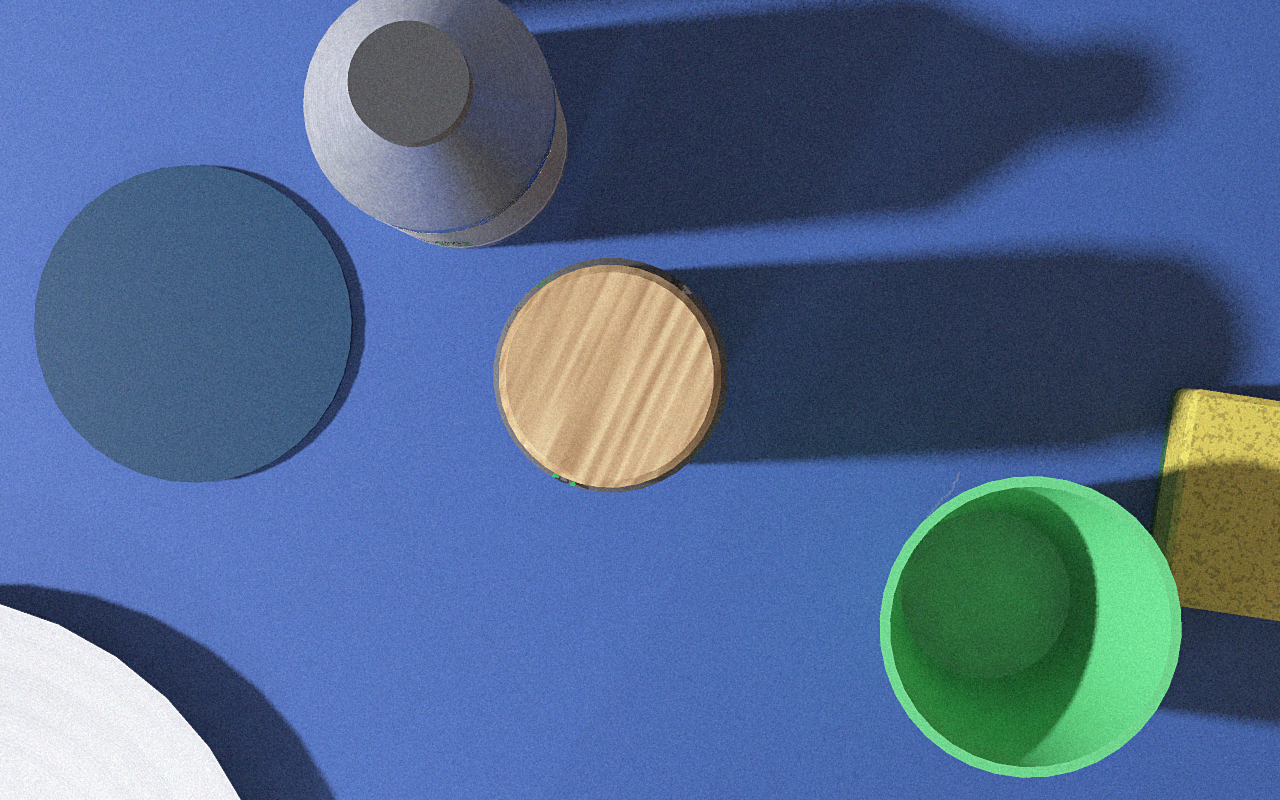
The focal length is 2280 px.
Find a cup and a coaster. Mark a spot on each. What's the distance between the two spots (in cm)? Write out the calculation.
Cup: pixel (1030, 626), depth ≈ 74.0 cm
Coaster: pixel (193, 323), depth ≈ 73.8 cm
Difference across the image ≈ 28.8 cm
Depth difference = 74.0 - 73.8 = 0.2 cm
Total distance = √(difference across the image² + depth difference²) = √(28.8² + 0.2²) = 28.8 cm
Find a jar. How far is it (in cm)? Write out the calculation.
Location: (610, 375)
Edges: (494, 375), (727, 375)
Apparent size = 727 - 494 = 233 px
True size ≈ 6.1 cm
Distance from the camera = focal length · true size / apparent size = 2280 · 6.1 / 233 = 59.7 cm
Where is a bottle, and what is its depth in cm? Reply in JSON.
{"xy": [437, 118], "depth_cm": 56.2}
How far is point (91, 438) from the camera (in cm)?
73.8
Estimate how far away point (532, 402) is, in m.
0.595
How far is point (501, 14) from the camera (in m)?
0.610
